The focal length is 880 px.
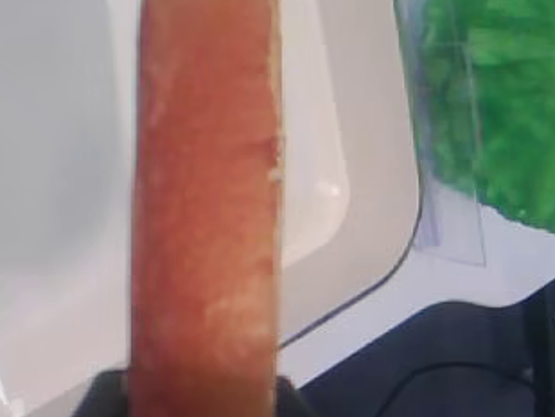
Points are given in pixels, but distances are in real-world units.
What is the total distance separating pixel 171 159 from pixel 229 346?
20mm

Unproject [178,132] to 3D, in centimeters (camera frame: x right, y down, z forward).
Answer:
(-1.0, -0.8, 9.0)

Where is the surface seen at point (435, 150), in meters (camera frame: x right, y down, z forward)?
(0.057, -0.021, 0.326)

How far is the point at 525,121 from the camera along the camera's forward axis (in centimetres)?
31.6

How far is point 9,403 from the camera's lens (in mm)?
240

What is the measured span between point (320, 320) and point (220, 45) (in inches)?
7.70

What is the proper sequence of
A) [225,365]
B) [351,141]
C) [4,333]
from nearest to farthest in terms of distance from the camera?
[225,365]
[4,333]
[351,141]

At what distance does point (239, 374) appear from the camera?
0.090m

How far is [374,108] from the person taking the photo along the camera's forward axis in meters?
0.297

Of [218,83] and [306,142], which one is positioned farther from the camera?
[306,142]

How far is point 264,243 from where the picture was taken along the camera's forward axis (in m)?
0.089

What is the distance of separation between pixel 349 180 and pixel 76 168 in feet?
0.356

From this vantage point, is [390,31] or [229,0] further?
[390,31]

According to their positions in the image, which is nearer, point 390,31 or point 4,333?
point 4,333

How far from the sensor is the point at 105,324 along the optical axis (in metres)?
0.256

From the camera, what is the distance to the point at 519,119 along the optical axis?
12.47 inches

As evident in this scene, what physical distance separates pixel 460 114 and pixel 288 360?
10.5cm

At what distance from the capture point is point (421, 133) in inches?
12.64

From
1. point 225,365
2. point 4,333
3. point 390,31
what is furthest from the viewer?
point 390,31

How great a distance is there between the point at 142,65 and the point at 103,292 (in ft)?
0.551

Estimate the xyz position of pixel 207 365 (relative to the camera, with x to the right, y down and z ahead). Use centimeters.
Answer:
(-0.7, 1.6, 9.0)

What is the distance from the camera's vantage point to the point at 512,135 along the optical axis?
32.1cm

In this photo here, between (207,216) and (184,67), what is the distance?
0.016 m
